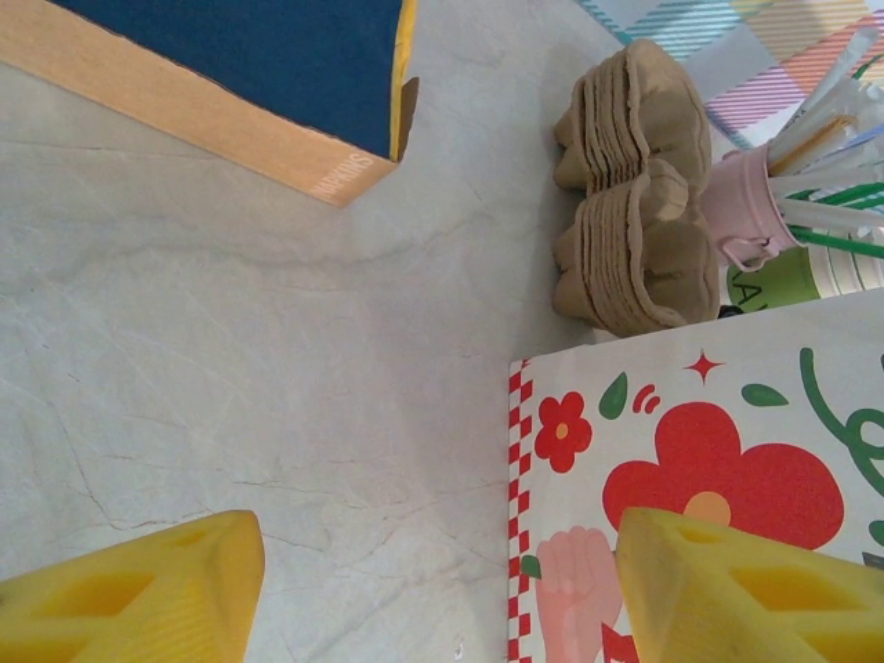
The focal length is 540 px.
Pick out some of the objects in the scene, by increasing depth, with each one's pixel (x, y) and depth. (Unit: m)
white floral box: [770, 424]; 0.229 m
brown cardboard cup carrier: [637, 256]; 0.334 m
wrapped drinking straw: [861, 42]; 0.358 m
wrapped drinking straw: [837, 131]; 0.360 m
wrapped drinking straw: [811, 214]; 0.396 m
wrapped drinking straw: [794, 185]; 0.403 m
brown cardboard cup carrier: [640, 104]; 0.424 m
pink metal bucket: [746, 225]; 0.437 m
wrapped drinking straw: [855, 196]; 0.449 m
green paper cup: [814, 272]; 0.504 m
colorful checkered cloth: [752, 62]; 0.624 m

